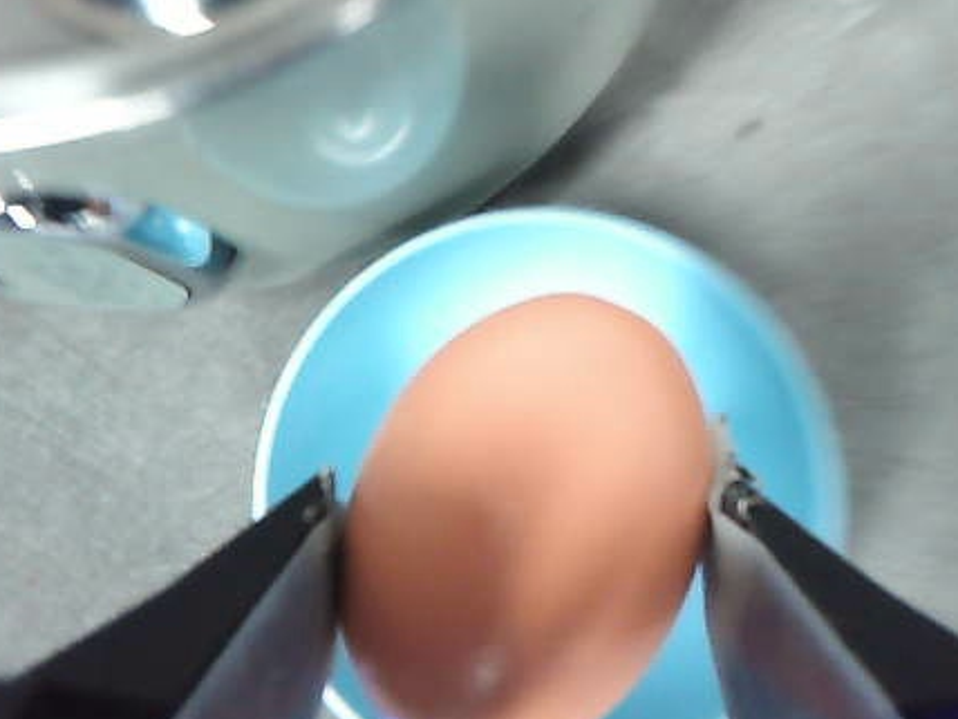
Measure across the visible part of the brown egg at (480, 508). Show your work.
Real span ≈ 4.0 cm
Edges: (368, 459), (681, 598)
Span in the image = √((681 - 368)² + (598 - 459)²) = 342 px
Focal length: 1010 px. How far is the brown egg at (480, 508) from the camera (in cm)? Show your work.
Distance from the camera = focal length · real span / span in the image = 1010 · 4.0 / 342 = 11.8 cm
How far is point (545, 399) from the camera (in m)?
0.114
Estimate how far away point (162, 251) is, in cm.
18.6
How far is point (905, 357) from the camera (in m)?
0.265
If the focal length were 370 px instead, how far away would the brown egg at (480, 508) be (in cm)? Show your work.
Distance from the camera = focal length · real span / span in the image = 370 · 4.0 / 342 = 4.3 cm
